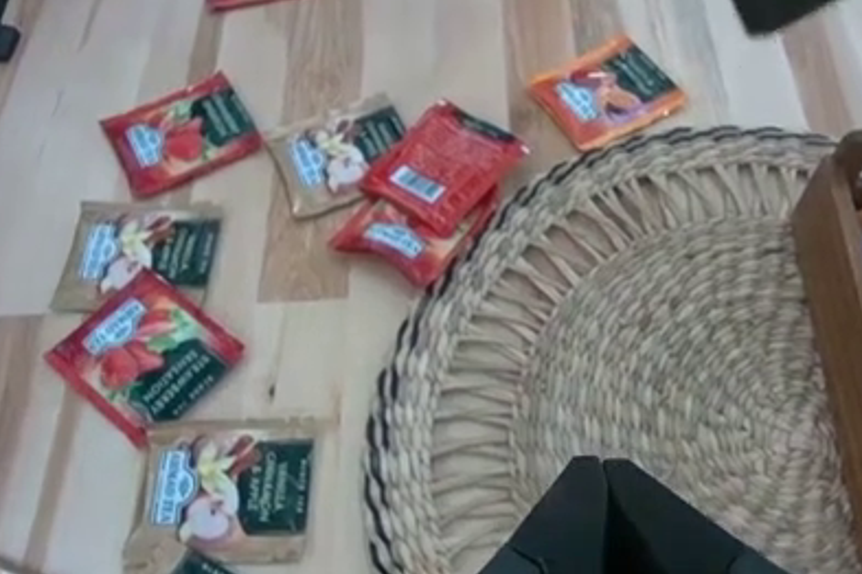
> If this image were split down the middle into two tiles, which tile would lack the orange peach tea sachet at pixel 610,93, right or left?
left
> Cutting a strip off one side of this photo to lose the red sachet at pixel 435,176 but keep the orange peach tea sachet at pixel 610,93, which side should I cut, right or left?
left
